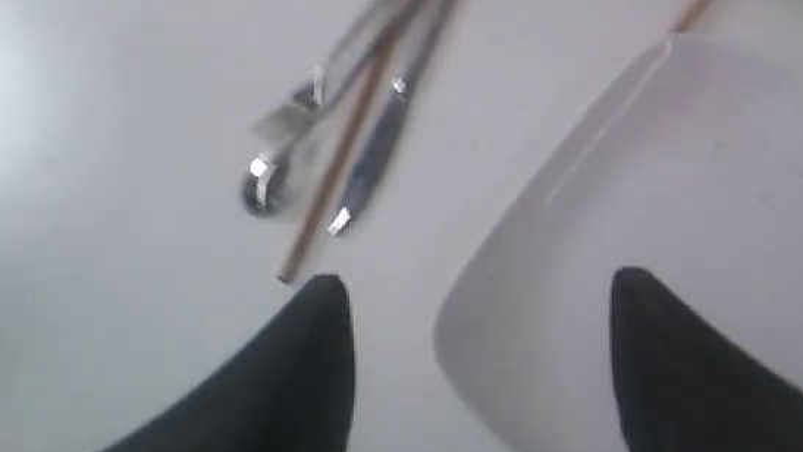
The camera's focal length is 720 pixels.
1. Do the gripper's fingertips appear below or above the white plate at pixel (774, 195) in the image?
below
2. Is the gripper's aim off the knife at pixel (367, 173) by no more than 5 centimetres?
no
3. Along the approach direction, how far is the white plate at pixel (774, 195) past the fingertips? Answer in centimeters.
approximately 23 centimetres
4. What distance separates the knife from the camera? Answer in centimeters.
approximately 43 centimetres
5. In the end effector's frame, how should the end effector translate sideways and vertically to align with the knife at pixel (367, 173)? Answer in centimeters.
left 6 centimetres, down 10 centimetres
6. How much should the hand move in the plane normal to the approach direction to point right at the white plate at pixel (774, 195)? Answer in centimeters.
right 16 centimetres, down 9 centimetres
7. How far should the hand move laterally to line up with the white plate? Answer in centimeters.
right 16 centimetres
